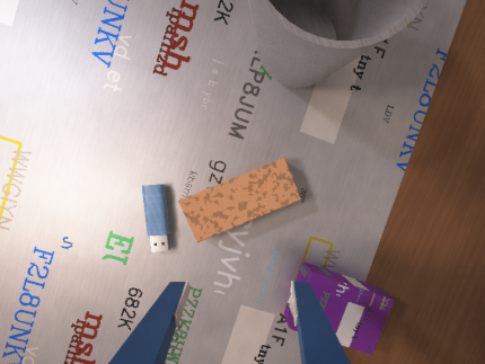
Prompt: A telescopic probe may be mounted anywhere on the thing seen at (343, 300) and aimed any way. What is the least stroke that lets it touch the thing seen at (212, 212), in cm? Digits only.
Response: 4.6

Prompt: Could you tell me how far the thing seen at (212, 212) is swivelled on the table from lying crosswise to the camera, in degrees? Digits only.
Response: 22

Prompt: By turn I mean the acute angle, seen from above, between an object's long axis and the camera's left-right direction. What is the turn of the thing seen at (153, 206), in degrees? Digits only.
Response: 85

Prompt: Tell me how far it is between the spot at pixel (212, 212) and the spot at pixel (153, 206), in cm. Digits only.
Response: 4.2

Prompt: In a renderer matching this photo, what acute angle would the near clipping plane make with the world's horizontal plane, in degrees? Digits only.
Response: 0

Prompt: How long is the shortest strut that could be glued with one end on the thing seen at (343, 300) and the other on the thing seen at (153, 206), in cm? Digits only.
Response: 9.5

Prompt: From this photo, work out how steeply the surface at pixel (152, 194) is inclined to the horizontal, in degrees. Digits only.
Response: 1

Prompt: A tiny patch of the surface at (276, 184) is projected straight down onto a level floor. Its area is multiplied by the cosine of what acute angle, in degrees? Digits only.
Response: 0

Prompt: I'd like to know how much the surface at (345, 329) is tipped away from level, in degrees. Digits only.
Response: 0

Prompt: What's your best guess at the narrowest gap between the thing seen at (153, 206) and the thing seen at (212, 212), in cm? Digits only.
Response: 1.1

